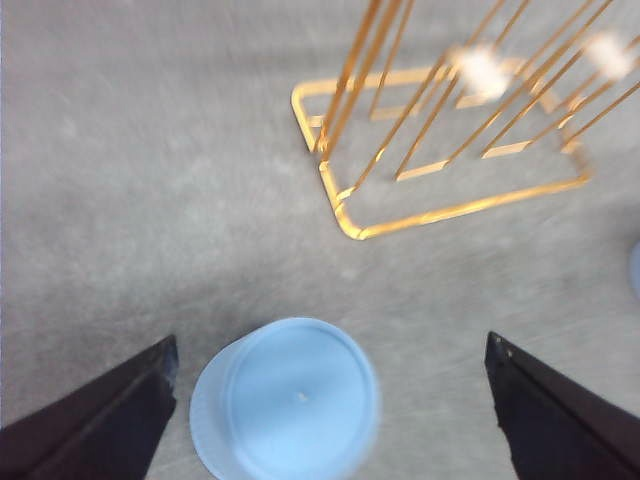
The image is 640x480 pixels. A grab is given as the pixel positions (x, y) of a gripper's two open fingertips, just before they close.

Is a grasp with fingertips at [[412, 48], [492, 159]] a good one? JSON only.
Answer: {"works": true}

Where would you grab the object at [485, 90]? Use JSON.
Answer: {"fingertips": [[423, 105], [470, 92]]}

